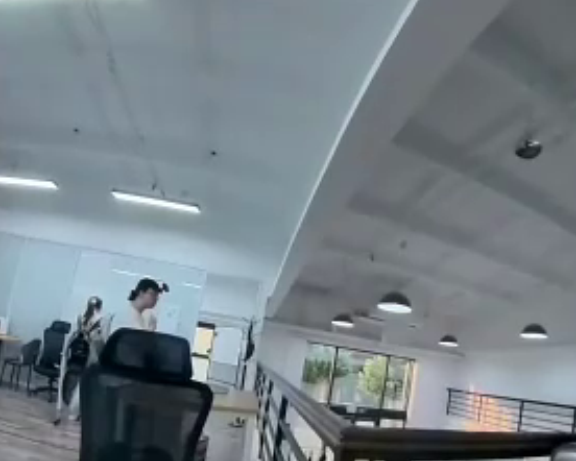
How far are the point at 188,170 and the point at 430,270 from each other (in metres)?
4.608

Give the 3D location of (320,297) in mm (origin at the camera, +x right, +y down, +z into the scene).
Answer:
(738, 1562, 7410)

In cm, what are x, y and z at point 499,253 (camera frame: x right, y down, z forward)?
(354.3, 20.0, 462.5)

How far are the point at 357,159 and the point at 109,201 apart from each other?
4974 mm

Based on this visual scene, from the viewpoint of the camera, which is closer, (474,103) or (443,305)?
(474,103)

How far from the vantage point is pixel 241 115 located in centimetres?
386.7

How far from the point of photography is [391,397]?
5.842 metres

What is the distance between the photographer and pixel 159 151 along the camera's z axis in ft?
15.808

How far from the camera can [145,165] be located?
17.110ft

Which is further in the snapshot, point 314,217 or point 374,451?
point 314,217

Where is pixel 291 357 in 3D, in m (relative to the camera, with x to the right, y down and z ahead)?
(-0.013, 2.752, 6.595)

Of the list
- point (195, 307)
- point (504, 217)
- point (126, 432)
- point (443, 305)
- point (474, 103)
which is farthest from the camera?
point (443, 305)

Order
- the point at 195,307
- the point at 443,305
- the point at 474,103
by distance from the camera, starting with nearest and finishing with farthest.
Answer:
the point at 474,103 < the point at 195,307 < the point at 443,305

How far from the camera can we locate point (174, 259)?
532.4cm

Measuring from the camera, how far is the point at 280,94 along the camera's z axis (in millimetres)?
3436

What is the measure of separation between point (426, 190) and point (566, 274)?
357.5 cm

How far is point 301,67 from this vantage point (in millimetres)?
3057

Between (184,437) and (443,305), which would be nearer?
(184,437)

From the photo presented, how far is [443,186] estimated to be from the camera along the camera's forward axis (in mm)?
3849

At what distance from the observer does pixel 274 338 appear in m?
6.808

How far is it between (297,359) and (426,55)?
6531 mm

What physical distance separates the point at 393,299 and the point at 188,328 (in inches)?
127.74

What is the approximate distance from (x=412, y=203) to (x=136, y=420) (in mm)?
4238
